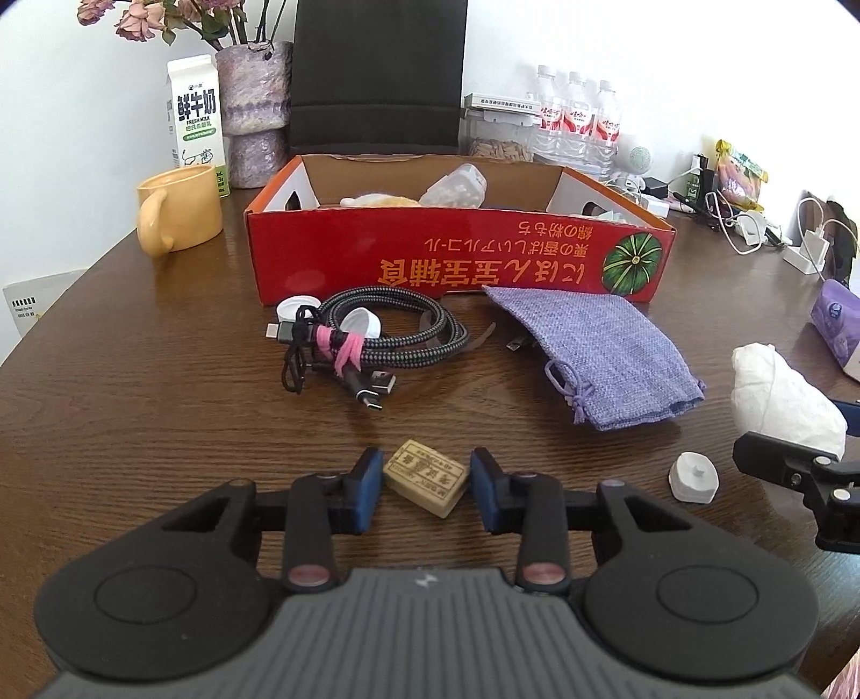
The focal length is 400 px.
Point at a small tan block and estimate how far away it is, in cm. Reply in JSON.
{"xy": [424, 478], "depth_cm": 15.6}
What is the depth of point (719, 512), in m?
0.152
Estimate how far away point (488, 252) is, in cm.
26.6
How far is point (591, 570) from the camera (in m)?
0.132
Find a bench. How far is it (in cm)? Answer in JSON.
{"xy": [161, 430], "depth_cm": 17.5}
